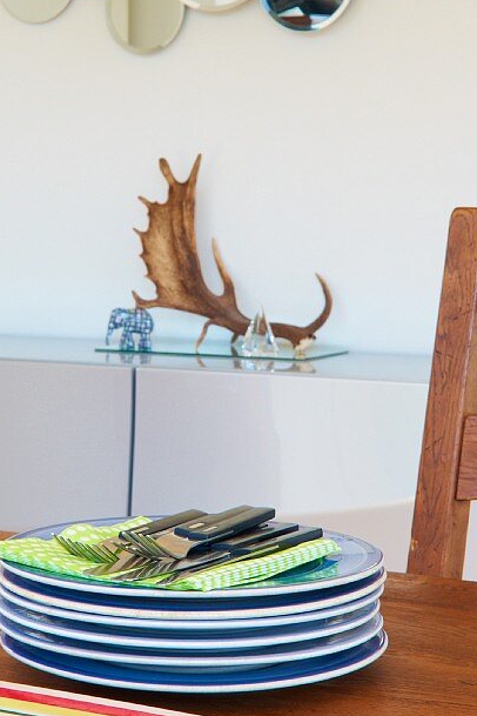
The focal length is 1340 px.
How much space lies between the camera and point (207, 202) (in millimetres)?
2869

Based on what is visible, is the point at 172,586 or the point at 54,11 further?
the point at 54,11

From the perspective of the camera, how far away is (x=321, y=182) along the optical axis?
2.79 metres

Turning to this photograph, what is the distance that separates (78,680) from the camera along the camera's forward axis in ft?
2.42

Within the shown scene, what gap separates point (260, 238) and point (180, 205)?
0.60 ft

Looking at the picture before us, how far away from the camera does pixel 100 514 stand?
7.91 feet

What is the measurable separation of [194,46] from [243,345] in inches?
28.2

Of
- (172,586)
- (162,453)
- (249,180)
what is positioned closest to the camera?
(172,586)

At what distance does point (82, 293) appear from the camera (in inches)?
118

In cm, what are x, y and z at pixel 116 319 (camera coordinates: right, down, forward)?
(-25, -8, 272)

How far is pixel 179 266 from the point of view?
110 inches

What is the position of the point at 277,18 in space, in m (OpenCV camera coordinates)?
(0.08, -0.70, 2.76)

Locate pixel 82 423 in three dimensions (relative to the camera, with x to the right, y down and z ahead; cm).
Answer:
(-28, 12, 245)

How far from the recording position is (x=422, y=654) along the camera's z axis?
86 centimetres

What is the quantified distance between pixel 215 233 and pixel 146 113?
1.02ft

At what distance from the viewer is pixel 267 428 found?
234 centimetres

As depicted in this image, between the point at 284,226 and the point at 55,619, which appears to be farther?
the point at 284,226

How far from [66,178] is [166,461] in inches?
34.1

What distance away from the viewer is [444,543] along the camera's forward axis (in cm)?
127

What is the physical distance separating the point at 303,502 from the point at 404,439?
214 millimetres

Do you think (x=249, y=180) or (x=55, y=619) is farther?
(x=249, y=180)

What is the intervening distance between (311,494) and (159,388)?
33 cm

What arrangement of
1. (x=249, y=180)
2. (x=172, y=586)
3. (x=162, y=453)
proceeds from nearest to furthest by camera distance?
(x=172, y=586) < (x=162, y=453) < (x=249, y=180)
